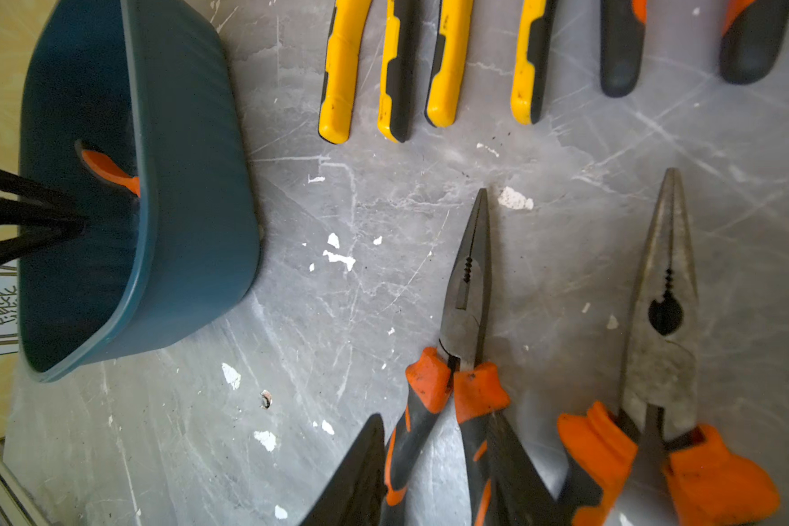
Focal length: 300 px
(1) How far to the side of the end effector does the dark teal plastic tub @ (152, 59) lie?
Solution: left: 0.143 m
(2) From the tips of the fingers, how far forward along the approach axis is the orange-and-black plier @ (436, 375)?
Solution: 0.026 m
(3) Work out how the tool tip must move in its own frame to touch the yellow-and-black plier @ (335, 57).
Solution: left: 0.052 m / up: 0.105 m / forward: 0.127 m
